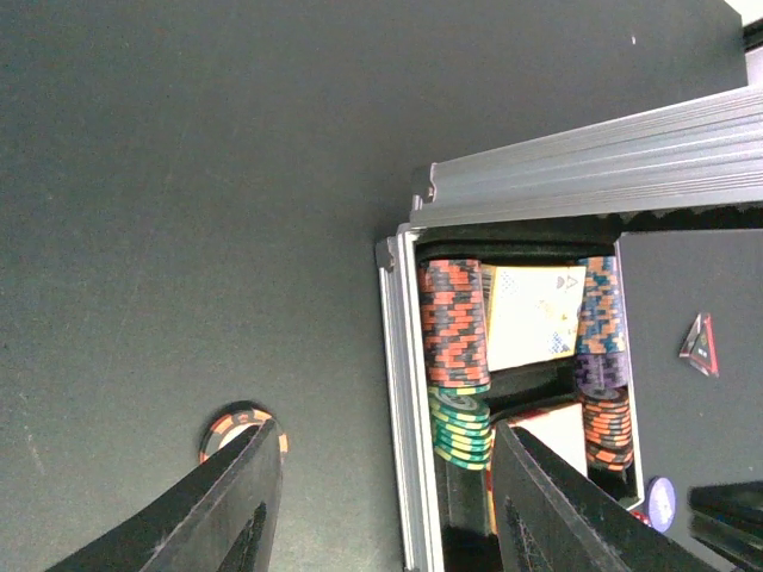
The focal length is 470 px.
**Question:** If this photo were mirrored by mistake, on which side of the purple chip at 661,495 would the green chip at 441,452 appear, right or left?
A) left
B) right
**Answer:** B

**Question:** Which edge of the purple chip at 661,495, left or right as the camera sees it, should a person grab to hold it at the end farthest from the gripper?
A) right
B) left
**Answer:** A

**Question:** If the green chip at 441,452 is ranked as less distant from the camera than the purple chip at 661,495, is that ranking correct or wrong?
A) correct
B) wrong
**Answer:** A

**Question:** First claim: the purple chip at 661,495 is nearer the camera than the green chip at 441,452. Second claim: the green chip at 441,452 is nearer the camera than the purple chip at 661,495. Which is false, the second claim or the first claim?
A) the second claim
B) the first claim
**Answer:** B

